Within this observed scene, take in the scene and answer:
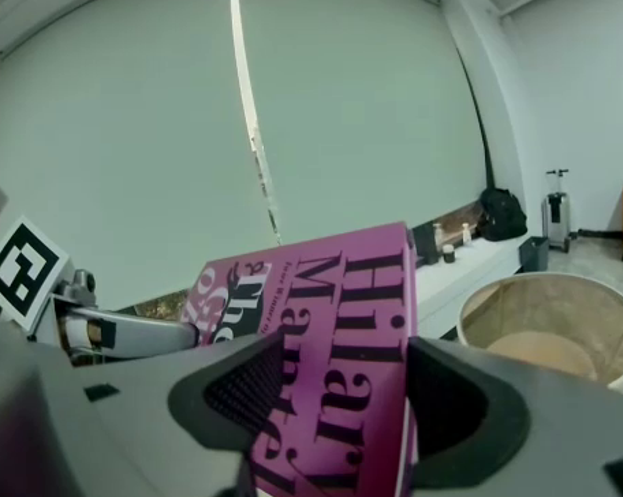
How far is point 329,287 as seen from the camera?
0.122 metres

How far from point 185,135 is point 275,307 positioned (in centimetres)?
88.6

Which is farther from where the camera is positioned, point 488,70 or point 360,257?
point 488,70

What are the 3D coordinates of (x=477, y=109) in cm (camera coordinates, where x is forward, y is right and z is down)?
(113.1, 132.4, -115.0)

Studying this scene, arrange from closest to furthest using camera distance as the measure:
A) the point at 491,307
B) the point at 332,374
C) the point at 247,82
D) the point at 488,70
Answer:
the point at 332,374 → the point at 491,307 → the point at 247,82 → the point at 488,70

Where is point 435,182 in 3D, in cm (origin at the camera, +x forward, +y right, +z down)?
(105.6, 73.7, -40.1)

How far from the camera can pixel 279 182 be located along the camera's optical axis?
80.9 cm

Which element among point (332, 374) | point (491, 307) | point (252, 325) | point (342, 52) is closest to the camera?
point (332, 374)

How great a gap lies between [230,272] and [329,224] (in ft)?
2.385

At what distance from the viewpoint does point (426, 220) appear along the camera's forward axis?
1.059 m

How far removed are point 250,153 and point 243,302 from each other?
775 mm

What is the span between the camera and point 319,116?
2.682ft

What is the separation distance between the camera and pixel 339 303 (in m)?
0.115

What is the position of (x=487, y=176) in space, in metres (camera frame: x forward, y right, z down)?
(1.254, 1.427, -0.589)

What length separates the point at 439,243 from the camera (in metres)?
1.171

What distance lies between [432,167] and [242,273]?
4.157 feet

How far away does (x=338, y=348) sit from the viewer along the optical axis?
105mm

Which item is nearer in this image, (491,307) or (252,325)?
(252,325)

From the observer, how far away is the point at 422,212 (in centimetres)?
104.3

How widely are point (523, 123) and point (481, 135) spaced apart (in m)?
0.477

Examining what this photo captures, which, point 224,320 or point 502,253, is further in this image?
point 502,253

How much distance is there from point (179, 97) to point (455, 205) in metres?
1.620

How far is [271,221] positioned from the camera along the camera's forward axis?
0.830m
